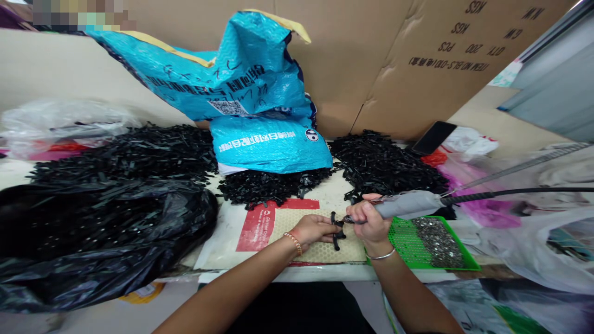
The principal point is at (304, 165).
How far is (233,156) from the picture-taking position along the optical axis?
1.321ft

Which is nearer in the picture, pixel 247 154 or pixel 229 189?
pixel 247 154

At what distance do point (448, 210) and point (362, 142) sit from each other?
15.42 inches

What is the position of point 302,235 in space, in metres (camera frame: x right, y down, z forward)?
(-0.004, 0.184, 0.288)

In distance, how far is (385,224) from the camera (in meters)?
0.262

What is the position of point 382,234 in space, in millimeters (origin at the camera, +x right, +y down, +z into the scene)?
(137, 161, 256)

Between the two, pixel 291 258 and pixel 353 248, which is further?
pixel 353 248

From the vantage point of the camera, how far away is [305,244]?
28.7cm

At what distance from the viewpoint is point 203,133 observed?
551 millimetres

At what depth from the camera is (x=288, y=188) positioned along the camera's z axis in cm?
42.6

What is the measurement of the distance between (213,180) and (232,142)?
0.201m

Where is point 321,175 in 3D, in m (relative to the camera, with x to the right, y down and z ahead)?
(0.055, 0.045, 0.473)

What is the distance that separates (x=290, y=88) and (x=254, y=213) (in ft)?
1.423

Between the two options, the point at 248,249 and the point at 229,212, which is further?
the point at 229,212

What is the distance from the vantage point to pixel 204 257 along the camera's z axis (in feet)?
1.068

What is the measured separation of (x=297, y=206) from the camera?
0.437 meters

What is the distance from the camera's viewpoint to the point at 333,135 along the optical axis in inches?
25.16

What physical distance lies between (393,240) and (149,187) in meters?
0.627

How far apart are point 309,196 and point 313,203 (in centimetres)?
3.1

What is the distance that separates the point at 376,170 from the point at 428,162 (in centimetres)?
26.3

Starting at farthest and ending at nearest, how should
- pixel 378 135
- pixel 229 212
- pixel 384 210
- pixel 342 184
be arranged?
pixel 378 135 → pixel 342 184 → pixel 229 212 → pixel 384 210

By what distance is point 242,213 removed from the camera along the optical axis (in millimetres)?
407

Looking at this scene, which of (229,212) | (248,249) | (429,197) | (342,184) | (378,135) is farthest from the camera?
(378,135)
